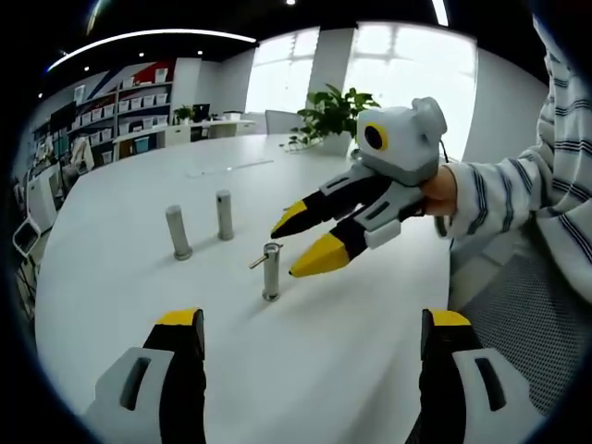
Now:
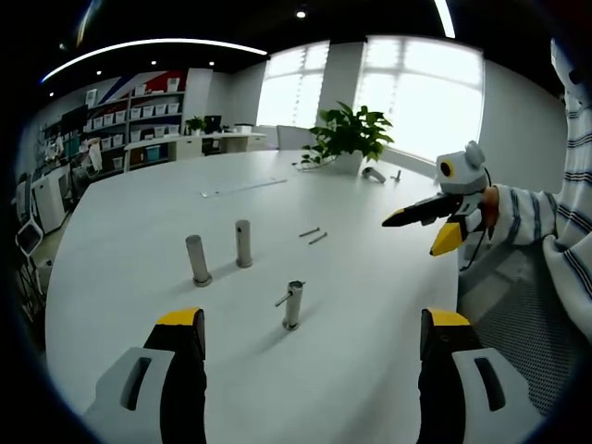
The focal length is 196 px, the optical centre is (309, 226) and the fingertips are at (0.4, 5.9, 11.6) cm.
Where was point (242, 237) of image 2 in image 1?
[223, 208]
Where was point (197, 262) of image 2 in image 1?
[178, 237]
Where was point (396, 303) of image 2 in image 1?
[387, 275]
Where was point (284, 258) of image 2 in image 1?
[266, 230]
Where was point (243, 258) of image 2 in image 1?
[224, 230]
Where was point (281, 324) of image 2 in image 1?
[261, 295]
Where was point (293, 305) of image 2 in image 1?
[272, 275]
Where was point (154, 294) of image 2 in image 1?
[136, 271]
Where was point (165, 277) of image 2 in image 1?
[147, 254]
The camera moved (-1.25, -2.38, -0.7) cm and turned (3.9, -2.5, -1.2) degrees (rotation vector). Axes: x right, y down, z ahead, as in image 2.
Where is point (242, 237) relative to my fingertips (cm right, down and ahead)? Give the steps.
Match in image 1: (223, 208)
Lens distortion: too large to triangulate
Depth ≈ 24.1 cm
Right of the camera ≈ -8.5 cm
Down from the camera ≈ 1.4 cm
Offset = (right, down, depth) − fingertips = (-8.5, 1.4, 24.1) − (0.4, 5.9, 11.6) = (-8.9, -4.5, 12.5) cm
Between the fingers? no
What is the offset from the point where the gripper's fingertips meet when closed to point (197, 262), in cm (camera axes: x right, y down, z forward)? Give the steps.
Match in image 1: (178, 237)
Lens distortion: too large to triangulate
Depth ≈ 20.1 cm
Right of the camera ≈ -13.1 cm
Down from the camera ≈ 4.3 cm
Offset = (right, down, depth) − fingertips = (-13.1, 4.3, 20.1) − (0.4, 5.9, 11.6) = (-13.5, -1.6, 8.5) cm
Between the fingers? no
